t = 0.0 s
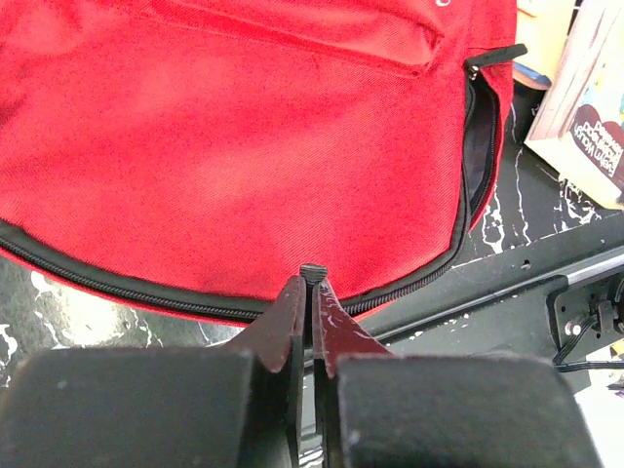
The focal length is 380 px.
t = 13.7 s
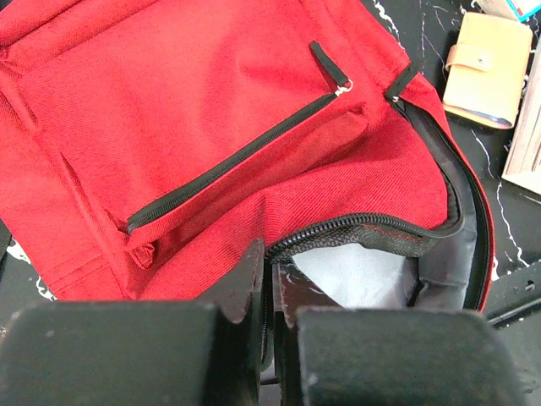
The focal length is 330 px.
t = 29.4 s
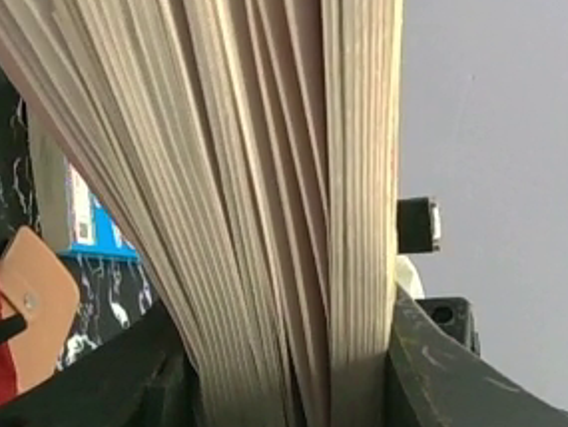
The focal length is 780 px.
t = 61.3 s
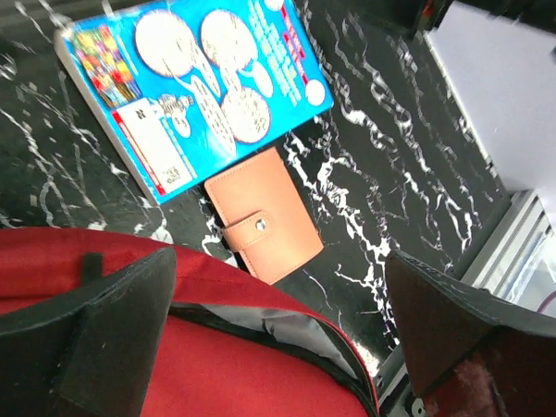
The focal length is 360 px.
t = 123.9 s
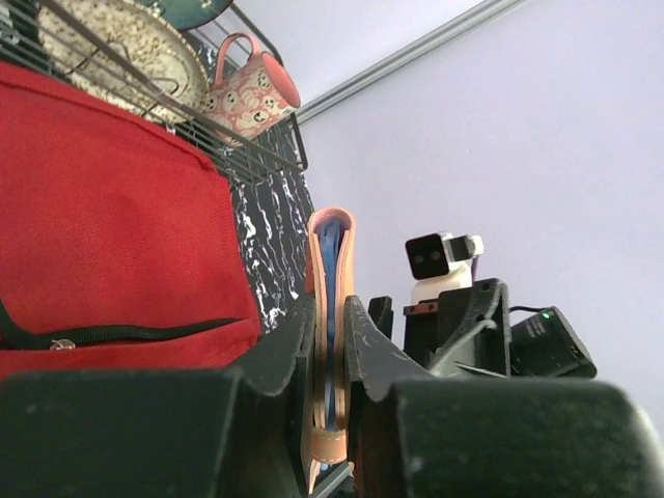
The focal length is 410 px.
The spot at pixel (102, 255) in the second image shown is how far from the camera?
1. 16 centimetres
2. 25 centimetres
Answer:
2. 25 centimetres
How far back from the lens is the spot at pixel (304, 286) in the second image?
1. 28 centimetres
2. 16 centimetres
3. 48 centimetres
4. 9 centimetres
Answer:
4. 9 centimetres
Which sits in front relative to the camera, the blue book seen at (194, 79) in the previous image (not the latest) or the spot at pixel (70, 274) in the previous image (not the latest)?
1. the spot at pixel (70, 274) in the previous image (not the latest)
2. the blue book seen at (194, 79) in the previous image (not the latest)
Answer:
1. the spot at pixel (70, 274) in the previous image (not the latest)
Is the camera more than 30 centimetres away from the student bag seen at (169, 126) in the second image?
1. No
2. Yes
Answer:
1. No
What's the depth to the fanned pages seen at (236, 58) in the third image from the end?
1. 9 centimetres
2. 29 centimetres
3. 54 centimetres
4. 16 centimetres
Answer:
1. 9 centimetres
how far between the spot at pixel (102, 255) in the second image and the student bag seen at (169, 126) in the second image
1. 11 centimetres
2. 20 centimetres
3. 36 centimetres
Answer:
1. 11 centimetres
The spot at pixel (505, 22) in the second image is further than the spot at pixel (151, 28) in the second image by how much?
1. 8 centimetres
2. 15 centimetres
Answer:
1. 8 centimetres
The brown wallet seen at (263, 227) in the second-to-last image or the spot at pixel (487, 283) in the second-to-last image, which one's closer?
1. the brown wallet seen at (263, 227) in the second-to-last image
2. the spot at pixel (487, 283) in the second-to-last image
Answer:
1. the brown wallet seen at (263, 227) in the second-to-last image
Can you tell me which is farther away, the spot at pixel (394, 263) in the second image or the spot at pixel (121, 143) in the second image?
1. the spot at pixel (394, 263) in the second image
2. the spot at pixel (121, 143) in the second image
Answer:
1. the spot at pixel (394, 263) in the second image
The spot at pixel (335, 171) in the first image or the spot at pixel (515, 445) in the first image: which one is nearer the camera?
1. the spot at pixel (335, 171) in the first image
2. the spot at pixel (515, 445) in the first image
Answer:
2. the spot at pixel (515, 445) in the first image
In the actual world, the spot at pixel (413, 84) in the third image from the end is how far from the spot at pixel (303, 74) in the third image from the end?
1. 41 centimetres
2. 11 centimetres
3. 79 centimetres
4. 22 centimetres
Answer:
3. 79 centimetres
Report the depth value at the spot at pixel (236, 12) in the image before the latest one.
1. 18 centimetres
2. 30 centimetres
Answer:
2. 30 centimetres
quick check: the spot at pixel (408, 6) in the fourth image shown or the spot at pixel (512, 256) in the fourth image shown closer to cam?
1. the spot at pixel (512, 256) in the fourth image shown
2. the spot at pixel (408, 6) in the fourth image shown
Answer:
2. the spot at pixel (408, 6) in the fourth image shown
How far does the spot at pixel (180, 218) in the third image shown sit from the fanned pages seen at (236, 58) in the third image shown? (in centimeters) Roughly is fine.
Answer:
2 centimetres
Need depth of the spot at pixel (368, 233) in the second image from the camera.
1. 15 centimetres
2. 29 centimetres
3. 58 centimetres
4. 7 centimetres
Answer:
1. 15 centimetres
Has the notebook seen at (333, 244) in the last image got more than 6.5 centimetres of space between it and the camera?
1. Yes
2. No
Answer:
1. Yes
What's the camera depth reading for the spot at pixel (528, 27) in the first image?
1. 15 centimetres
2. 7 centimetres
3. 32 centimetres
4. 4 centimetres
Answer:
3. 32 centimetres
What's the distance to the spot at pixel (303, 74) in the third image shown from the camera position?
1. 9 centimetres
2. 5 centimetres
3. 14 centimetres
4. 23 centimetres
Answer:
1. 9 centimetres
